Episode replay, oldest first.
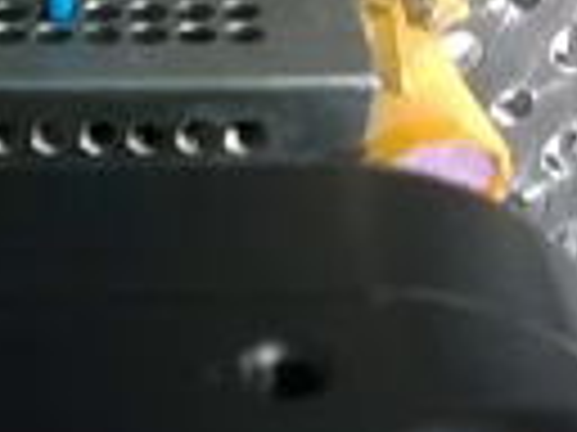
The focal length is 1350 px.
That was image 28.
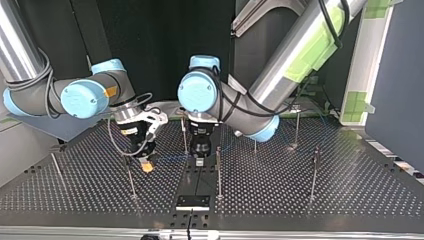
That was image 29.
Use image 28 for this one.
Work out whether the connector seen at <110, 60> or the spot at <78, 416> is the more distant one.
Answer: My answer is the connector seen at <110, 60>.
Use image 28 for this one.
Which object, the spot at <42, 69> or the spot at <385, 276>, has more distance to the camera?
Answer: The spot at <42, 69>, I'd say.
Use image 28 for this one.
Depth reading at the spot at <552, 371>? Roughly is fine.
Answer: The spot at <552, 371> sits about 8 cm away.
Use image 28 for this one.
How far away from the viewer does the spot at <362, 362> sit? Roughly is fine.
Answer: The spot at <362, 362> sits about 8 cm away.
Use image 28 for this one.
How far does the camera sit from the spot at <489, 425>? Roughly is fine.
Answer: About 8 cm.
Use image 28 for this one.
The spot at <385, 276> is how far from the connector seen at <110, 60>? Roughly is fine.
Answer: About 4 cm.
